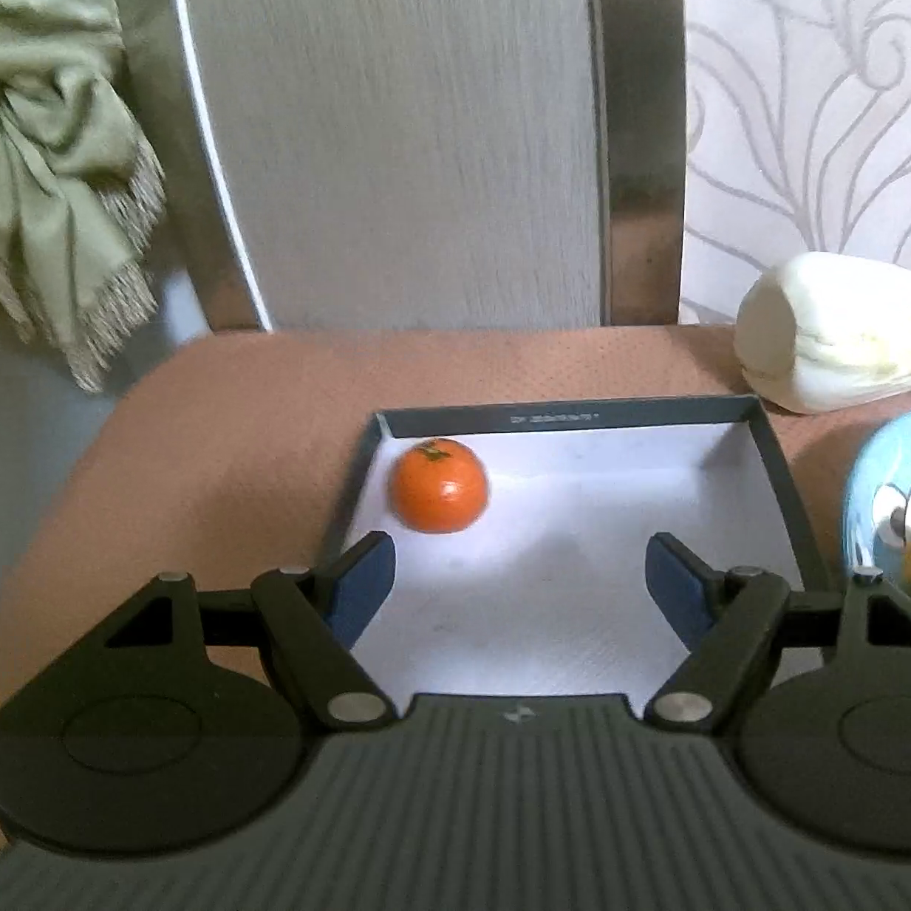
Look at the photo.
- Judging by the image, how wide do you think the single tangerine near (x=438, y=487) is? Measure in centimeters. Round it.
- Roughly 4 cm.
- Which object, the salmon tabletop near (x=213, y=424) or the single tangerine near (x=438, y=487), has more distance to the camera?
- That's the salmon tabletop.
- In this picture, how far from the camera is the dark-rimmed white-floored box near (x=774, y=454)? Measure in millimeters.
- Somewhere near 210 mm.
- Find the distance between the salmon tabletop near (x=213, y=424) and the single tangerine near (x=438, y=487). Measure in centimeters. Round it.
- Roughly 19 cm.
